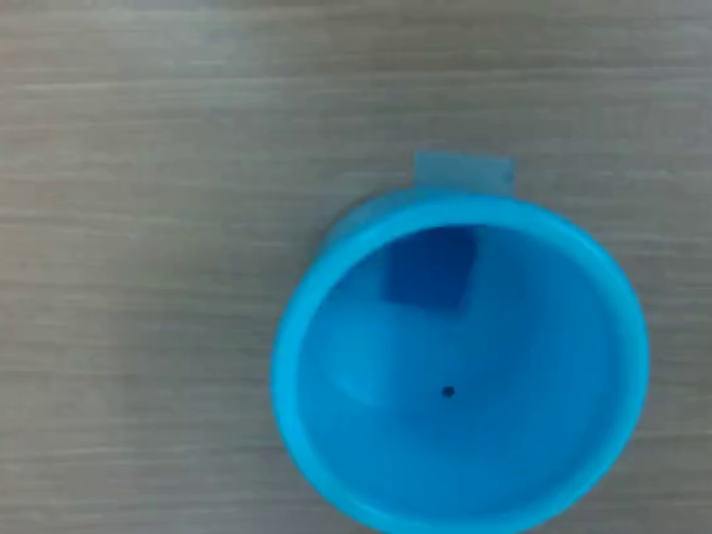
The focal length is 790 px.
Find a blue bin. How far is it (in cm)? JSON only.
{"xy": [462, 382], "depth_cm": 28.6}
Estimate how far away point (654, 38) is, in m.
0.252
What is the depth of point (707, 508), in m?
0.306
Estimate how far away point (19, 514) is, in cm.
30.9
